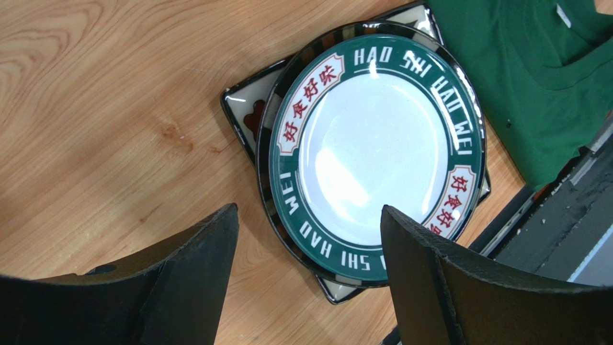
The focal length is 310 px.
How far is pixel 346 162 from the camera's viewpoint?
0.855ft

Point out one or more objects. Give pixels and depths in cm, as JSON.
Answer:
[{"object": "square plate", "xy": [243, 106], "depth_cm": 23.6}, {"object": "round plate", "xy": [371, 147], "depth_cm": 26.8}]

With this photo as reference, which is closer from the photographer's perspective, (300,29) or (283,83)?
(283,83)

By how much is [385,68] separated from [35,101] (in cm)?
25.6

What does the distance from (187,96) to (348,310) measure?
0.804 feet

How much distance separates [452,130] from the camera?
287 millimetres

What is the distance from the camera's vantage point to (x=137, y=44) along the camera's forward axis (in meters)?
0.223

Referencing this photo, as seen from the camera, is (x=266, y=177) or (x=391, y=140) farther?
(x=391, y=140)

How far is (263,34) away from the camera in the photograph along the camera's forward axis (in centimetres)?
25.3

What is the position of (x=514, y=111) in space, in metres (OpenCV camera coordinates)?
(0.208, -0.065, 0.315)

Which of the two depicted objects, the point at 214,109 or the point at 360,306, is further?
the point at 360,306

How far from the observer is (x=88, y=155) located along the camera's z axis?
220 mm

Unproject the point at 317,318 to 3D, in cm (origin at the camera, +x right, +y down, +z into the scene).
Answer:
(0.7, 13.7, 29.6)

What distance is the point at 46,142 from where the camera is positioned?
211 millimetres

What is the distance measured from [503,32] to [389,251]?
0.295 m

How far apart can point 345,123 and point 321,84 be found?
3.9 cm

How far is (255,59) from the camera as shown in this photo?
0.828 feet

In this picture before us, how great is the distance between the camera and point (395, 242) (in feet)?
0.400
